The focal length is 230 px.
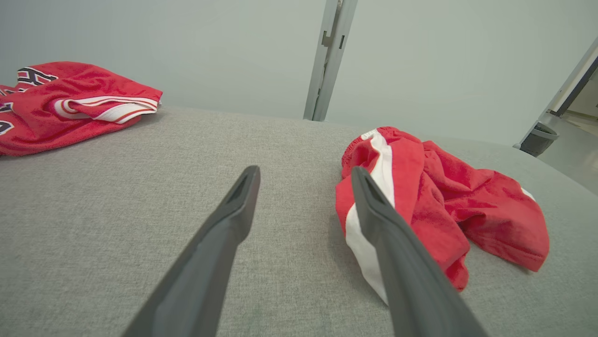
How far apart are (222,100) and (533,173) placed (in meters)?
0.769

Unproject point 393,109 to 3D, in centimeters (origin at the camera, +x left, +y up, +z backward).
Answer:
(-32.6, 17.8, -78.6)

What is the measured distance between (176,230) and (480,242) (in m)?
0.303

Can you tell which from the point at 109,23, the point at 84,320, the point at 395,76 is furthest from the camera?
the point at 395,76

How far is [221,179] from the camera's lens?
254 mm

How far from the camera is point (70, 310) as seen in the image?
0.450 ft

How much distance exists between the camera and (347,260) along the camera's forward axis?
20.2 centimetres

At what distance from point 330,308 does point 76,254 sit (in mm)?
198

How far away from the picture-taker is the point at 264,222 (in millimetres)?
217

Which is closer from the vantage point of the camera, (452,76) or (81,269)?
(81,269)

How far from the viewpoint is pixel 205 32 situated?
0.570 metres

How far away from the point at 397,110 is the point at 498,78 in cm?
38.2

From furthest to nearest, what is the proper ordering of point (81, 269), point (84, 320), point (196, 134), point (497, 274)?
point (196, 134) → point (497, 274) → point (81, 269) → point (84, 320)

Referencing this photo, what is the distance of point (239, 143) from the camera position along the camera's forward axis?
31.9cm

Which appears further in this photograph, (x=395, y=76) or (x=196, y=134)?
(x=395, y=76)

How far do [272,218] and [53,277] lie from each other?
0.549 feet

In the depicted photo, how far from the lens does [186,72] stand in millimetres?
616

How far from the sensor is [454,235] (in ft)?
0.597

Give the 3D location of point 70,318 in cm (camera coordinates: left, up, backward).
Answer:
(14.7, -10.1, -13.4)

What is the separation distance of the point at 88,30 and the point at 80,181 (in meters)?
0.541

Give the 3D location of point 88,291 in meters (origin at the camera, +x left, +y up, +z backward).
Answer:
(0.145, -0.090, -0.148)

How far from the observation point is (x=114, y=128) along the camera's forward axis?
29.2cm

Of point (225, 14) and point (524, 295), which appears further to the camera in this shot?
point (225, 14)
